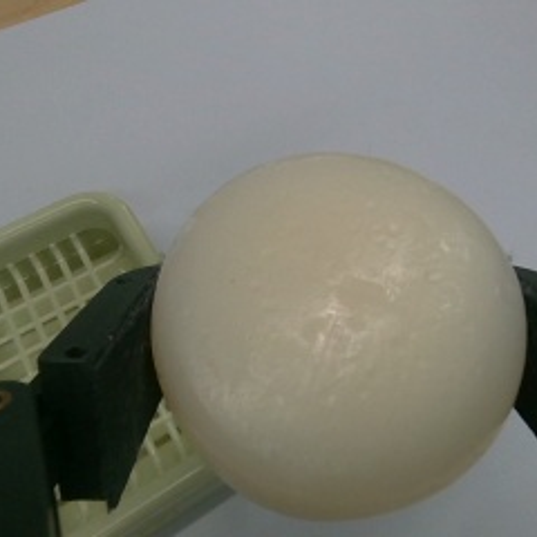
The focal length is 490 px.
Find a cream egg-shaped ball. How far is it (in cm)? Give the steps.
Pixel: (338, 307)
Edge pixels: (153, 336), (524, 336)
Apparent size = 524 − 153 = 371 px
Physical size ≈ 5.9 cm
Depth = focal length × physical size ÷ apparent size = 490 × 5.9 ÷ 371 = 7.8 cm
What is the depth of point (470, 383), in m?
0.070
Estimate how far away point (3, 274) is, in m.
0.190
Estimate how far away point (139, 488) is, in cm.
14.7
